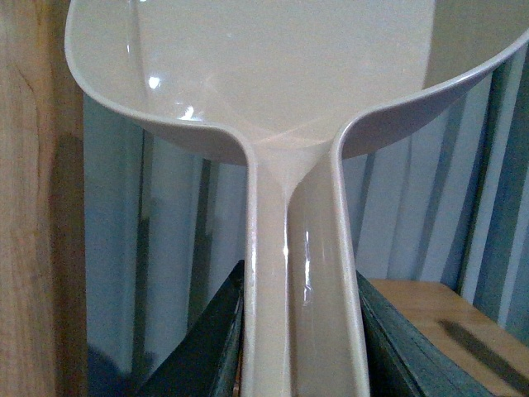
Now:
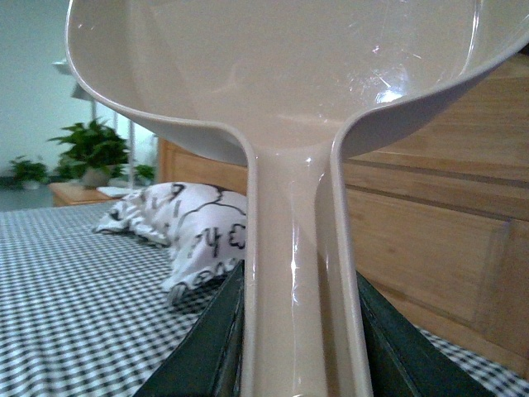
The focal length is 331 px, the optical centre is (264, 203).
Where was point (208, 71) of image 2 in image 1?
[207, 71]
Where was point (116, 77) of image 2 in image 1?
[115, 77]
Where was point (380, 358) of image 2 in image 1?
on the gripper
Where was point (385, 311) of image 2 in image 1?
on the gripper
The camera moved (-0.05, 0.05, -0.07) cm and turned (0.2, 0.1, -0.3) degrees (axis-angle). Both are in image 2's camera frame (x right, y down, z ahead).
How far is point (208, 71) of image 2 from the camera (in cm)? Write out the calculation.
Same point in image 1: (207, 71)
Lens distortion: small
Corrected for the turn = (207, 71) rotated by (-0.2, -0.1, 0.3) degrees = (207, 72)
Parallax in x = 207 - 208 = -1 px, too small to triangulate
Depth ~ 19.1 cm
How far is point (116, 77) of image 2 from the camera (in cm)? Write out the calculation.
Same point in image 1: (115, 77)
Lens distortion: small
Corrected for the turn = (115, 77) rotated by (-0.2, -0.1, 0.3) degrees = (115, 77)
Parallax in x = 115 - 116 = -1 px, too small to triangulate
Depth ~ 17.9 cm
